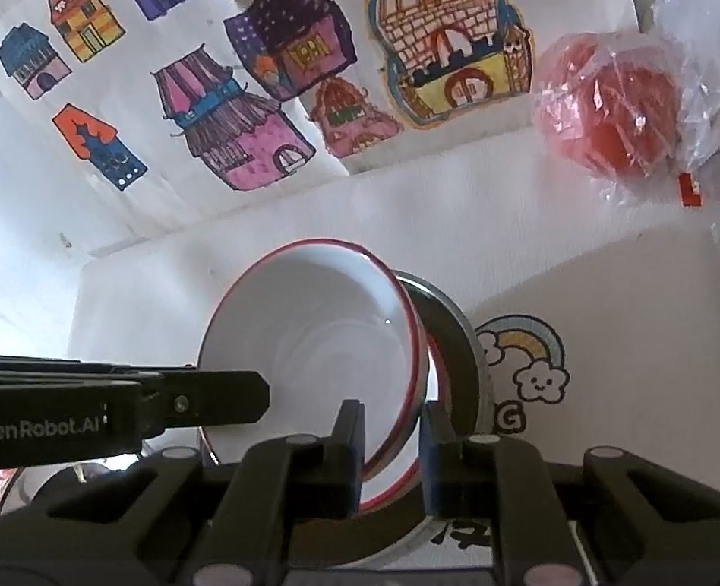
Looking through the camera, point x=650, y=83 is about 201 millimetres away.
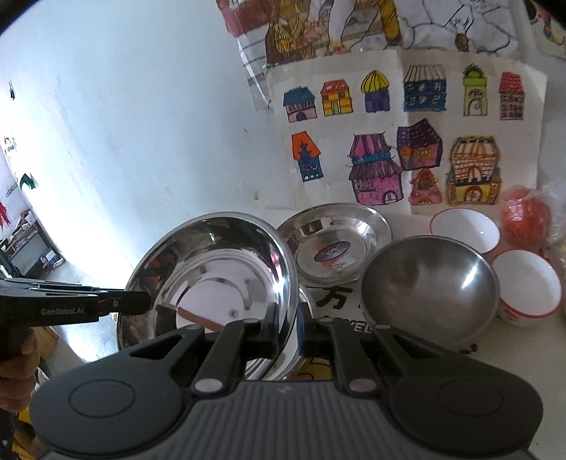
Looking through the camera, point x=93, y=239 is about 1156 millimetres away.
